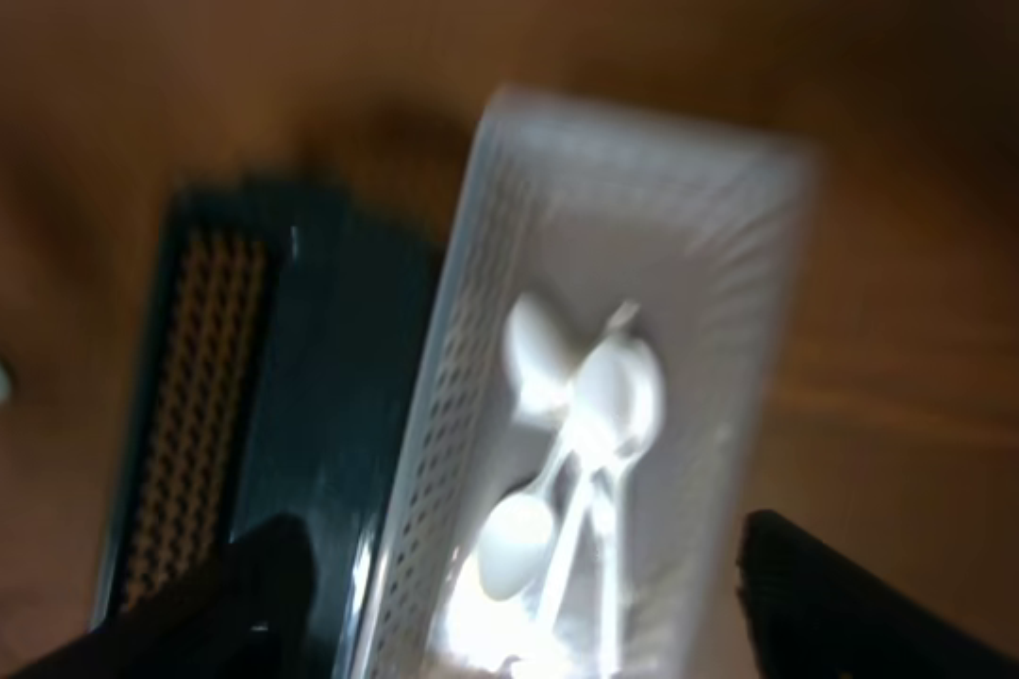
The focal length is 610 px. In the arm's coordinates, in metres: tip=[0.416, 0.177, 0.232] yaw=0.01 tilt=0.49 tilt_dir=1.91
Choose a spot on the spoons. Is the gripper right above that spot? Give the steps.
Spoons: at (576, 444)
Going straight down, the gripper lands at: (593, 417)
Error right in the picture ≈ -0.009 m
Error up in the picture ≈ -0.015 m
Picture right, in the arm's axes = (cos(yaw), sin(yaw)) = (cos(0.01), sin(0.01)) = (1.000, 0.010)
Picture up, in the arm's axes = (-sin(yaw), cos(yaw)) = (-0.010, 1.000)
Move = error right × picture right + error up × picture up = -0.009 × (1.000, 0.010) + (-0.015) × (-0.010, 1.000) = (-0.009, -0.015) m
Goal = tip + move = (0.416, 0.177) + (-0.009, -0.015) = (0.407, 0.162) m
Distance to move = √((-0.009)² + (-0.015)²) = 0.017 m
Lined up (within 0.02 m)? 0.017 < 0.02, so yes
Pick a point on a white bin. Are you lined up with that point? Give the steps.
White bin: at (759, 323)
Going straight down, the gripper lands at: (593, 417)
Error right in the picture ≈ 0.087 m
Error up in the picture ≈ 0.051 m
Picture right, in the arm's axes = (cos(yaw), sin(yaw)) = (cos(0.01), sin(0.01)) = (1.000, 0.010)
Picture up, in the arm's axes = (-sin(yaw), cos(yaw)) = (-0.010, 1.000)
Move = error right × picture right + error up × picture up = 0.087 × (1.000, 0.010) + 0.051 × (-0.010, 1.000) = (0.086, 0.052) m
Goal = tip + move = (0.416, 0.177) + (0.086, 0.052) = (0.502, 0.229) m
Distance to move = √(0.086² + 0.052²) = 0.100 m
Lined up (within 0.02 m)? 0.100 ≥ 0.02, so no
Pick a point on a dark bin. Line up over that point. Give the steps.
Dark bin: at (295, 378)
Going straight down, the gripper lands at: (593, 417)
Error right in the picture ≈ -0.171 m
Error up in the picture ≈ 0.019 m
Picture right, in the arm's axes = (cos(yaw), sin(yaw)) = (cos(0.01), sin(0.01)) = (1.000, 0.010)
Picture up, in the arm's axes = (-sin(yaw), cos(yaw)) = (-0.010, 1.000)
Move = error right × picture right + error up × picture up = -0.171 × (1.000, 0.010) + 0.019 × (-0.010, 1.000) = (-0.171, 0.017) m
Goal = tip + move = (0.416, 0.177) + (-0.171, 0.017) = (0.245, 0.194) m
Distance to move = √((-0.171)² + 0.017²) = 0.172 m
Already lined up (within 0.02 m)? 0.172 ≥ 0.02, so no
